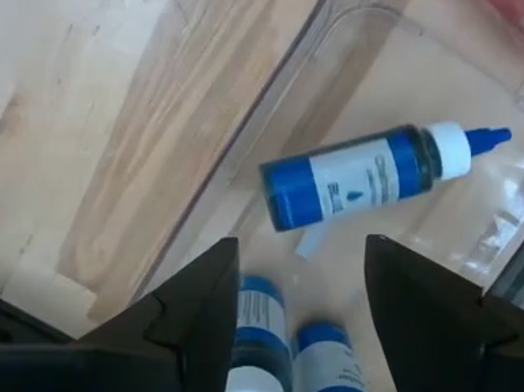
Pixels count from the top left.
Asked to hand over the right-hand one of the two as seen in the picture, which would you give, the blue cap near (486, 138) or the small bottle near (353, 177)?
the blue cap

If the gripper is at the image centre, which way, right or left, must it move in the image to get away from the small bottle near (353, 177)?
left

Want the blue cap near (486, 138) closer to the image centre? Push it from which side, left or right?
right

